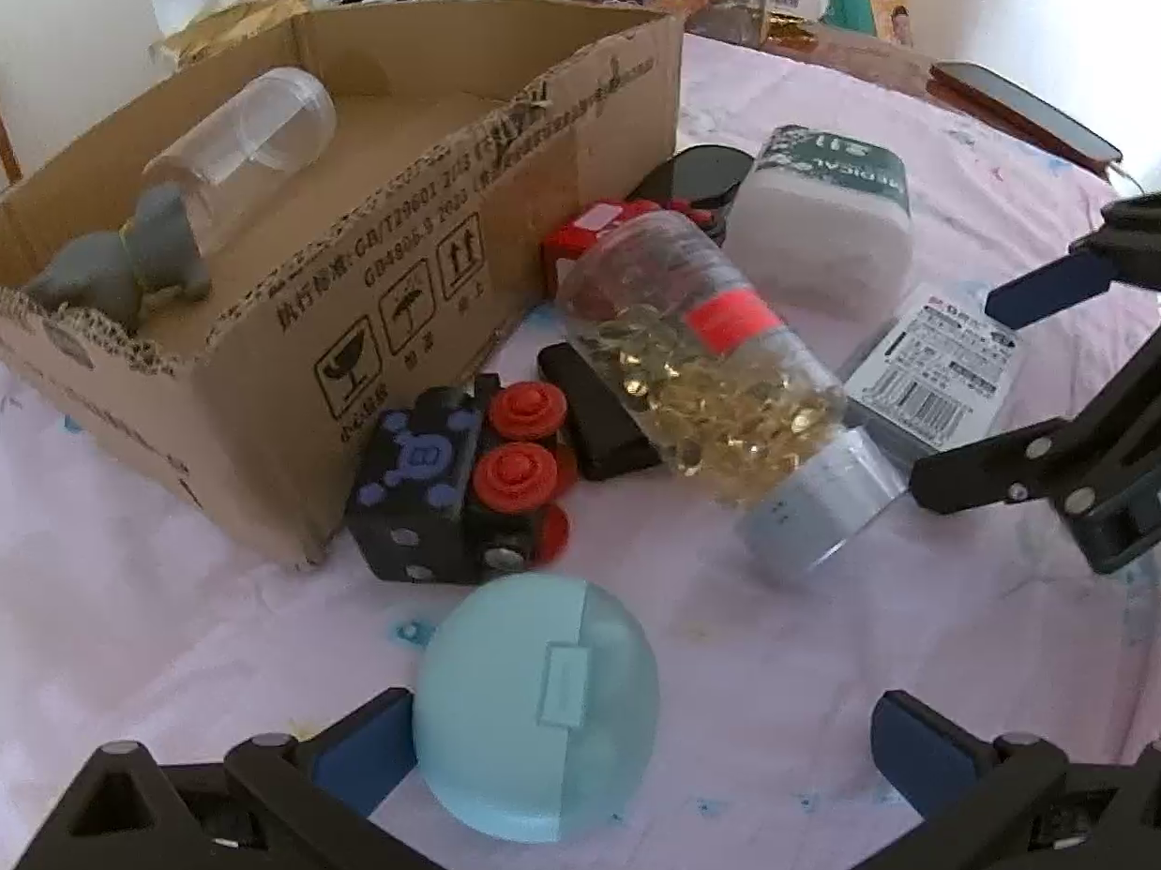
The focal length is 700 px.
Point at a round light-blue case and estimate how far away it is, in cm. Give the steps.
Location: (534, 706)
Edge pixels: (415, 693), (657, 722)
Size in pixels = sqrt((657 - 415)^2 + (722 - 693)^2) = 244 px
True size: about 4.7 cm
Distance = focal length * true size / size in pixels = 700 * 4.7 / 244 = 13.5 cm
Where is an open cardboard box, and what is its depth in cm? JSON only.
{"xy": [434, 247], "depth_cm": 16.2}
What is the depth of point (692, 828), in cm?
13.9
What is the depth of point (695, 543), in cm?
18.0
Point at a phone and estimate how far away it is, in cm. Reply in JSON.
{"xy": [1023, 112], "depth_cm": 39.4}
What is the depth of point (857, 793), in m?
0.14
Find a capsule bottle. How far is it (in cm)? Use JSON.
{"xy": [724, 379], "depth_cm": 15.1}
